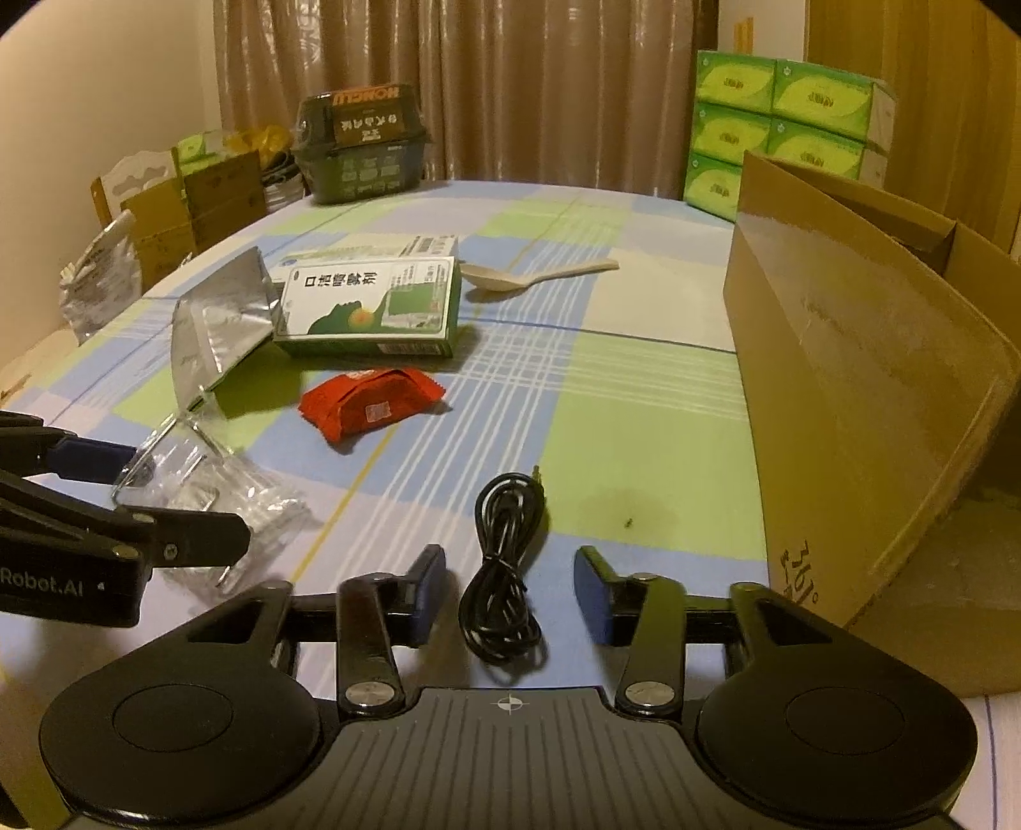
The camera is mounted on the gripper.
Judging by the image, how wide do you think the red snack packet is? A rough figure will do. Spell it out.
three centimetres

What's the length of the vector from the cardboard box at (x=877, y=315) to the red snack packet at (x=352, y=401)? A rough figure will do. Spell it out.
twenty-one centimetres

